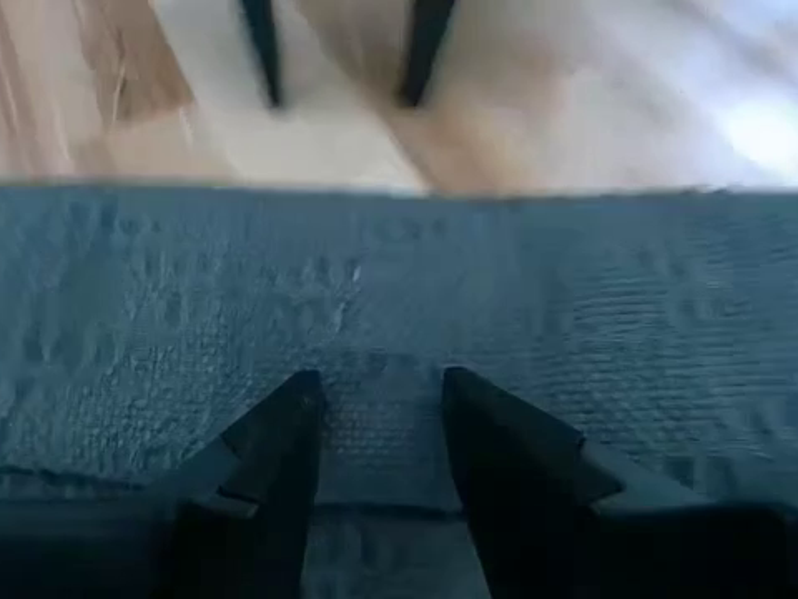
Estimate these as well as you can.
Prompt: If you want to line up with the textured weave located at (52,326), is it a left or a right move? Format: JSON
Response: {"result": "left"}

Prompt: How deep is the textured weave located at (52,326) relative to the fingertips, in the gripper's pointing direction (inches)? Format: JSON
Response: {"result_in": 0.4}

